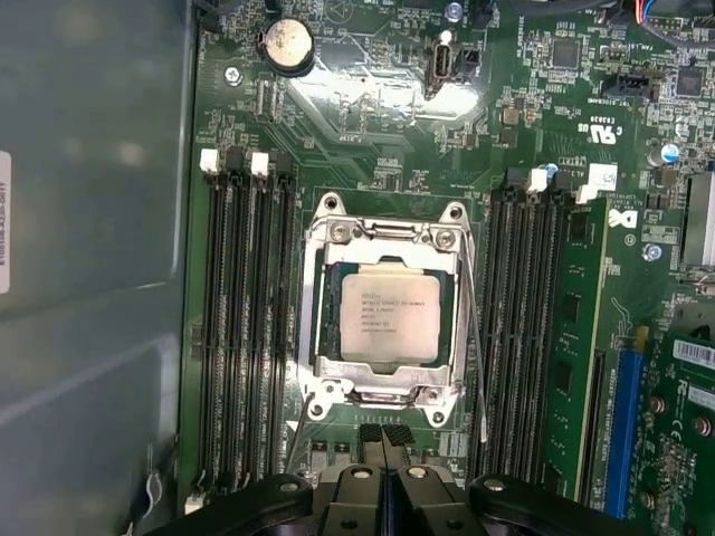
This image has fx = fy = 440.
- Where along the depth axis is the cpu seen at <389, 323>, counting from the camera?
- 196 millimeters
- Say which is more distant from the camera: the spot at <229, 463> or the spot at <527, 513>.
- the spot at <229, 463>
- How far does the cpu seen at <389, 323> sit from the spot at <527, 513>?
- 107 millimeters
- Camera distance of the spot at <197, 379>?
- 202 millimeters
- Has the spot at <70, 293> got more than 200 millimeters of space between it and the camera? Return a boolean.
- false
